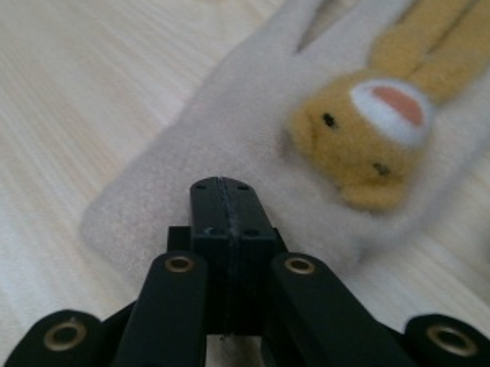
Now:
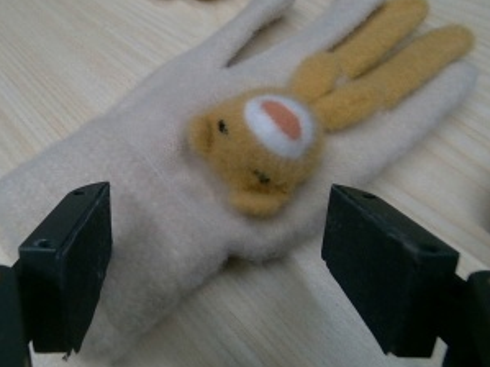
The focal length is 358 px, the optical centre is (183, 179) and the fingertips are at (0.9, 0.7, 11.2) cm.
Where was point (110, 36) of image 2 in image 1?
[102, 30]
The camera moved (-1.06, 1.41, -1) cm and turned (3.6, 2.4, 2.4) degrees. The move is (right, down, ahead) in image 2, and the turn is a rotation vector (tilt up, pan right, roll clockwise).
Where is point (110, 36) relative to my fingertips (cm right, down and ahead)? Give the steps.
Same point in image 1: (102, 30)
Lens distortion: small
Without the rotation = (102, 30) rotated by (-3.6, -2.4, -2.4) degrees = (83, 58)
Disparity in x = 83 − 110 = -27 px
Pixels from centre = 83 − 183 = -100 px
Depth = (focal length × move right − pixels from centre × move ahead) ÷ disparity = (358 × (-1.06) − (-100) × (-1)) ÷ (-27) = (-379.48 − 100) ÷ (-27) = -479.48 ÷ (-27) = 17.8 cm
Right of the camera = (x − centre x) × depth ÷ focal length = (110 − 183) × 17.8 ÷ 358 = -3.6 cm
Down from the camera = (y − centre y) × depth ÷ focal length = (36 − 179) × 17.8 ÷ 358 = -7.1 cm
From the fingertips = (right, down, depth) − fingertips = (-3.6, -7.1, 17.8) − (0.9, 0.7, 11.2) = (-4.5, -7.8, 6.6) cm
Would the fingertips close on that exact spot? no
